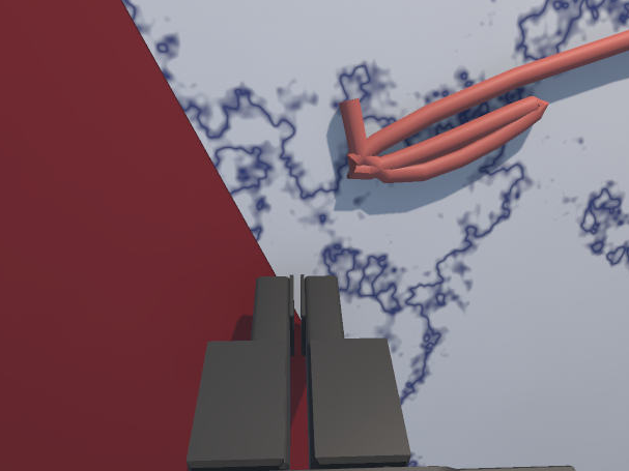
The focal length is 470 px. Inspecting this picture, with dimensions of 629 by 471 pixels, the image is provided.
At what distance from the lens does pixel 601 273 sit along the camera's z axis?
0.176 m

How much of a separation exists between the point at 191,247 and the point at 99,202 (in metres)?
0.030

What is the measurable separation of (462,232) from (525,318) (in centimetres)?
4.4

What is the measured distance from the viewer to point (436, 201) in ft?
0.521

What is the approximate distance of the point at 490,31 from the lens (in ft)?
0.486

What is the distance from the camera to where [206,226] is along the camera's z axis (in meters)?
0.149

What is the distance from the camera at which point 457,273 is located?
167 mm

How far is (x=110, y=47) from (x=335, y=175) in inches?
2.96

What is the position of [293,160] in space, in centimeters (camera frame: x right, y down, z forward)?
(-0.7, -2.4, 14.8)

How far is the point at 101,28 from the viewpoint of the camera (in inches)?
5.15

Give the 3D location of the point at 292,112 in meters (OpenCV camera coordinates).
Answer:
(-0.007, -0.038, 0.144)

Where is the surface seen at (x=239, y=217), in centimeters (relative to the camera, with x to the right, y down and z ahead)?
(-2.4, -0.6, 15.0)

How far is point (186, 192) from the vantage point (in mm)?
145

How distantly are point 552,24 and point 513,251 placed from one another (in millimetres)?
75

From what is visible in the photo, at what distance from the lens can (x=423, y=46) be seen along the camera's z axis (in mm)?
146

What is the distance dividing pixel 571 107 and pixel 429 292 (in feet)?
0.258

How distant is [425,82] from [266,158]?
5.6 cm

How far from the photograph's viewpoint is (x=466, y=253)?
0.542ft
